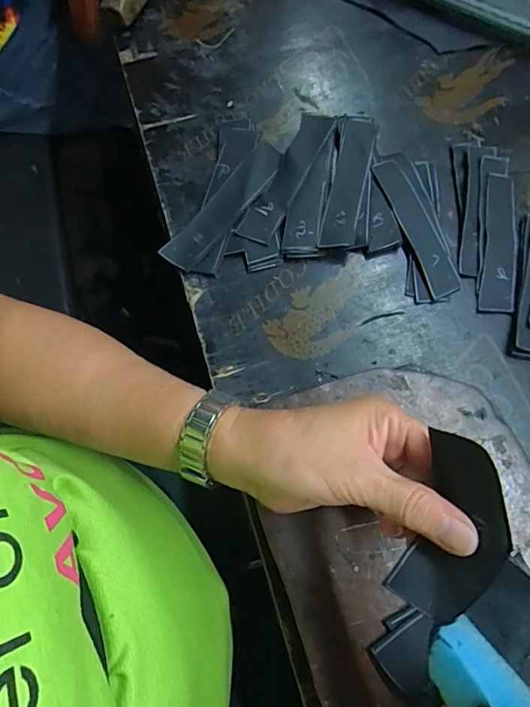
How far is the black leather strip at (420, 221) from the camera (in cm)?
35.8
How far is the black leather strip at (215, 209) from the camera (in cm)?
36.5
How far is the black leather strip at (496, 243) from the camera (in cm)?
35.7
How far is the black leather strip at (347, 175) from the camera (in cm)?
36.7
